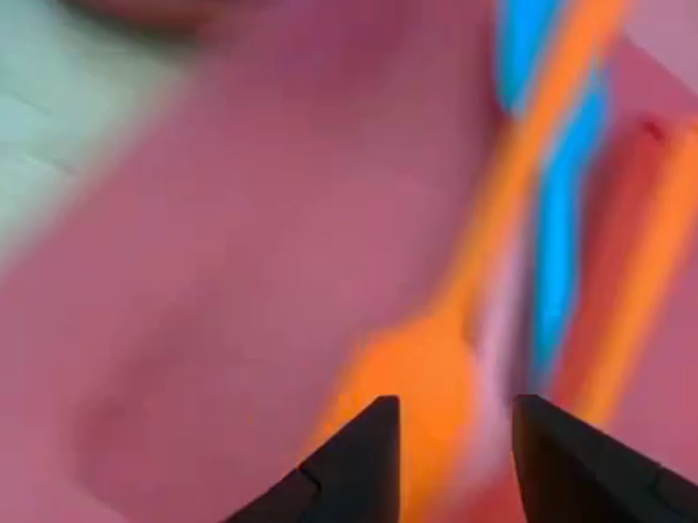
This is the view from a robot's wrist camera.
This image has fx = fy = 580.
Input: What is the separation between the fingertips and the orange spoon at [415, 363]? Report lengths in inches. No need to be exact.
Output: 2
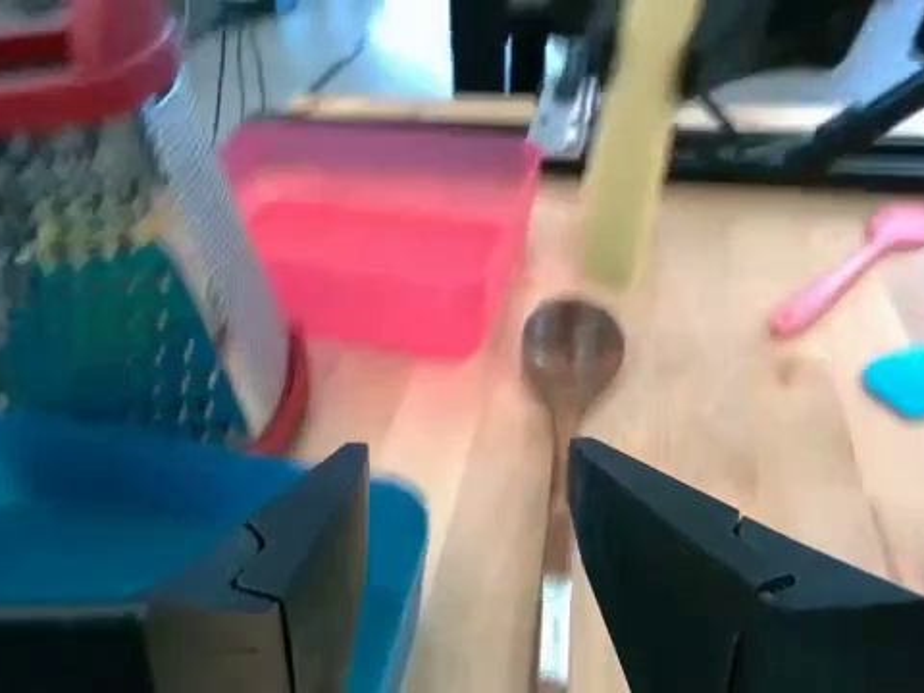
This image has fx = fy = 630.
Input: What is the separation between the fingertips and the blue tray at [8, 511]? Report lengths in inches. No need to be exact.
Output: 12
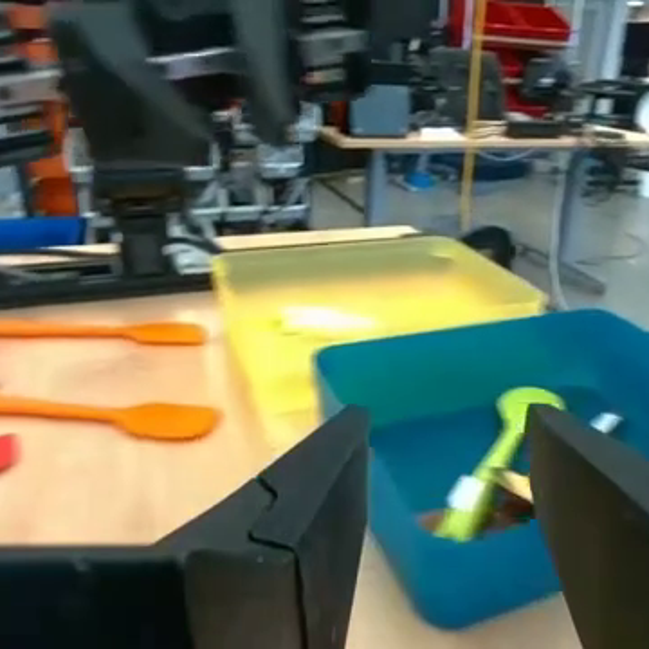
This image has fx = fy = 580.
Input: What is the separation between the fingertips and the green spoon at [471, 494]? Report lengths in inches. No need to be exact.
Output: 9
